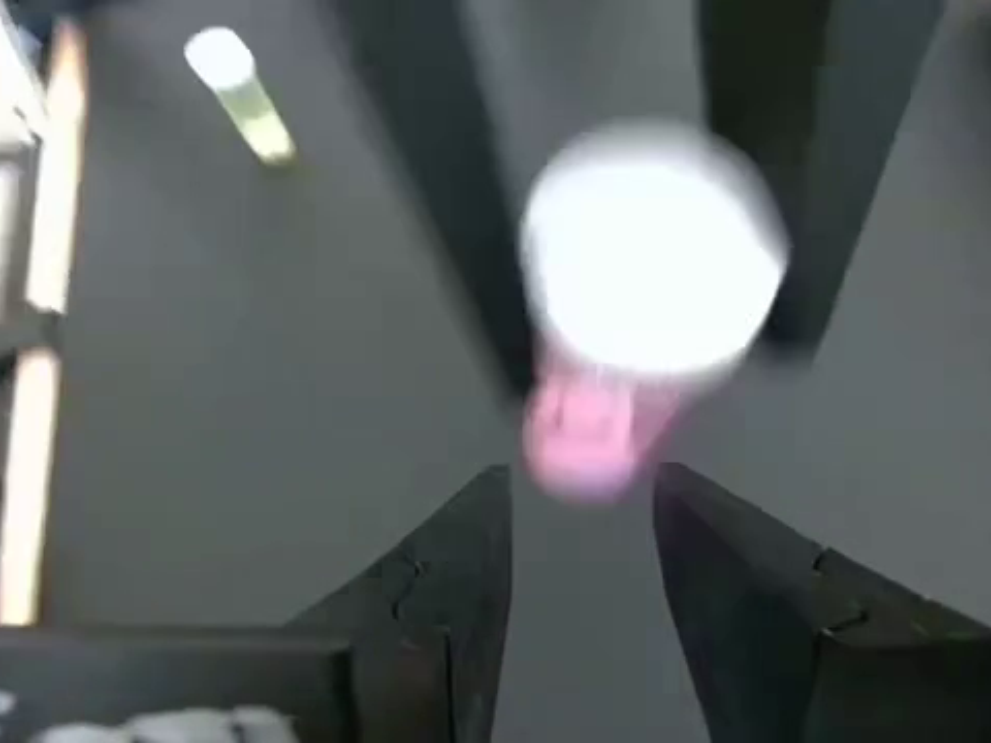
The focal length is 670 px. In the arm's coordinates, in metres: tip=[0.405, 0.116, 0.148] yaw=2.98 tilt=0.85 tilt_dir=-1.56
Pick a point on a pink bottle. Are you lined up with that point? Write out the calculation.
Pink bottle: pixel (653, 236)
Going straight down, the gripper lands at: (581, 487)
Error right in the picture ≈ 0.012 m
Error up in the picture ≈ 0.012 m
Picture right, in the arm's axes = (cos(yaw), sin(yaw)) = (cos(2.98), sin(2.98)) = (-0.987, 0.161)
Picture up, in the arm's axes = (-sin(yaw), cos(yaw)) = (-0.161, -0.987)
Move = error right × picture right + error up × picture up = 0.012 × (-0.987, 0.161) + 0.012 × (-0.161, -0.987) = (-0.014, -0.010) m
Target = tip + move = (0.405, 0.116) + (-0.014, -0.010) = (0.391, 0.106) m
Length of the move = √((-0.014)² + (-0.010)²) = 0.017 m
Lined up (within 0.02 m)? 0.017 < 0.02, so yes
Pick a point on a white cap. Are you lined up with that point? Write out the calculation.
White cap: pixel (217, 54)
Going straight down, the gripper lands at: (581, 487)
Error right in the picture ≈ -0.176 m
Error up in the picture ≈ 0.251 m
Picture right, in the arm's axes = (cos(yaw), sin(yaw)) = (cos(2.98), sin(2.98)) = (-0.987, 0.161)
Picture up, in the arm's axes = (-sin(yaw), cos(yaw)) = (-0.161, -0.987)
Move = error right × picture right + error up × picture up = -0.176 × (-0.987, 0.161) + 0.251 × (-0.161, -0.987) = (0.133, -0.276) m
Target = tip + move = (0.405, 0.116) + (0.133, -0.276) = (0.538, -0.160) m
Length of the move = √(0.133² + (-0.276)²) = 0.306 m
Lined up (within 0.02 m)? 0.306 ≥ 0.02, so no
